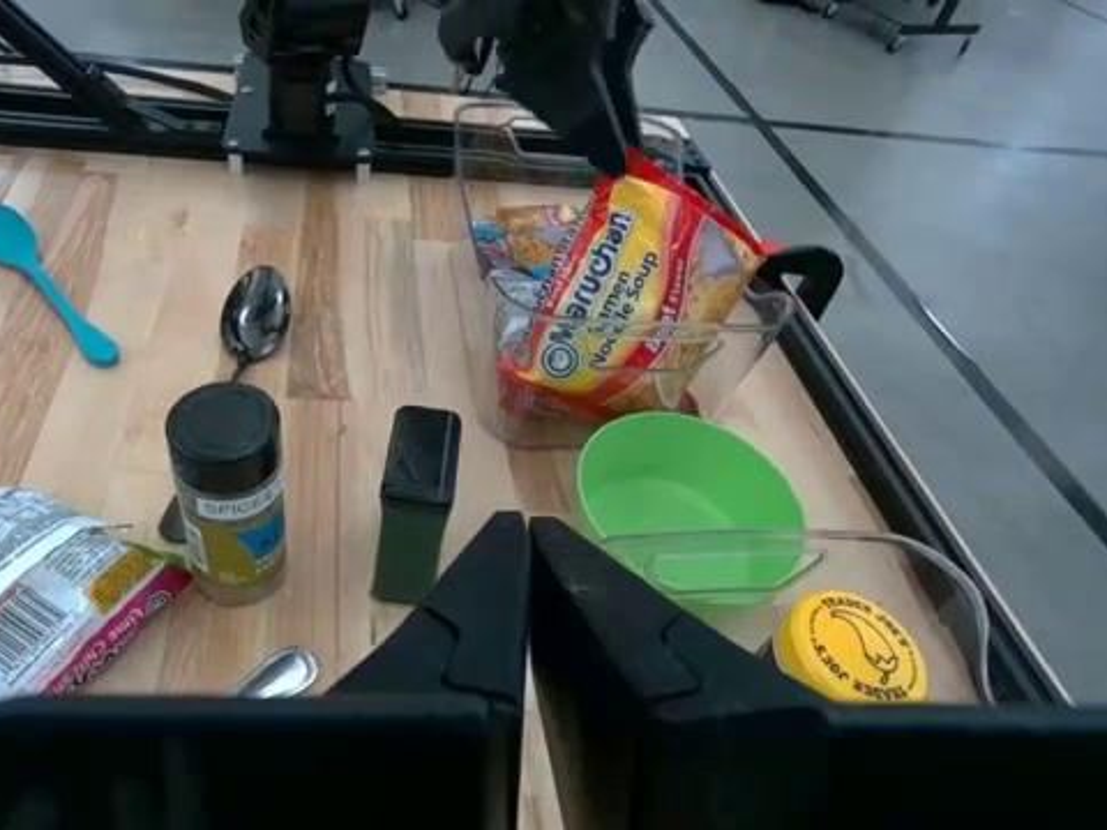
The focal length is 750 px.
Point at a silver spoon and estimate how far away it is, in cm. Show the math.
Pixel: (287, 672)
Edges: (238, 682), (317, 666)
Apparent span = sqrt((317 - 238)^2 + (682 - 666)^2) = 81 px
True span: about 3.5 cm
Distance from the camera = focal length * true span / apparent span = 750 * 3.5 / 81 = 32.4 cm
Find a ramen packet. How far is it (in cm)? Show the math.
Pixel: (660, 257)
Edges: (573, 412), (696, 195)
Apparent span = sqrt((696 - 573)^2 + (412 - 195)^2) = 249 px
True span: about 13.5 cm
Distance from the camera = focal length * true span / apparent span = 750 * 13.5 / 249 = 40.7 cm
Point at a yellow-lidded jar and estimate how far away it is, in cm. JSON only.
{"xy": [845, 646], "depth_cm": 25.1}
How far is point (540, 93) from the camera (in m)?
0.38
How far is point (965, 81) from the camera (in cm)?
397.0
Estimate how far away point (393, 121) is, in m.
0.68
